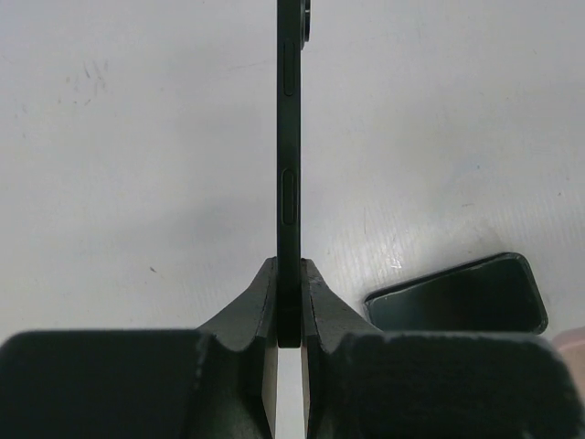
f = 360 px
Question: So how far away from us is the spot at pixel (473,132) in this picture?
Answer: approx. 331 mm

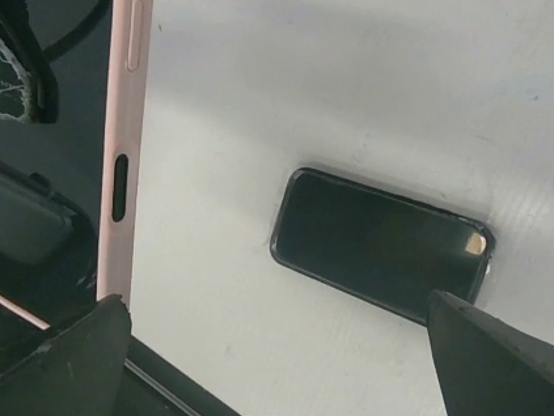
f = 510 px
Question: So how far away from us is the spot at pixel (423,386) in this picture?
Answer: approx. 338 mm

